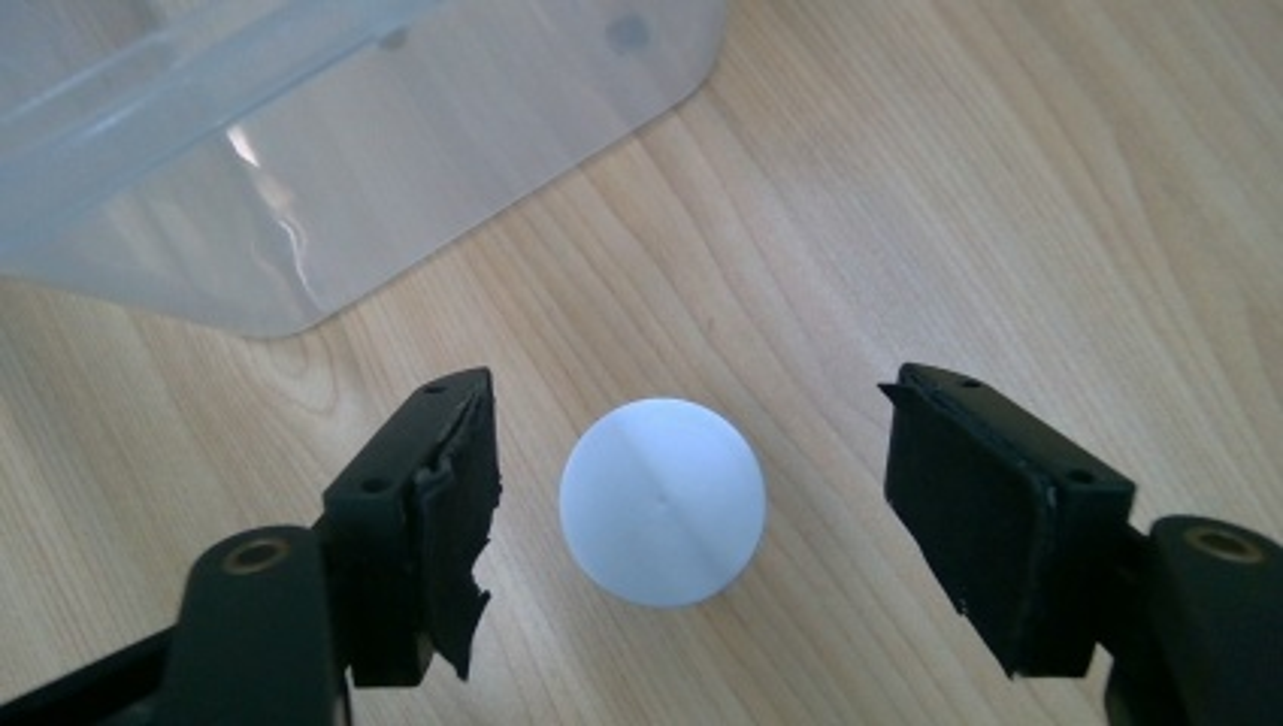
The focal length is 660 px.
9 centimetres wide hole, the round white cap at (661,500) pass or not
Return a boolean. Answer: True
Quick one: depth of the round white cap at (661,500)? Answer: 127 millimetres.
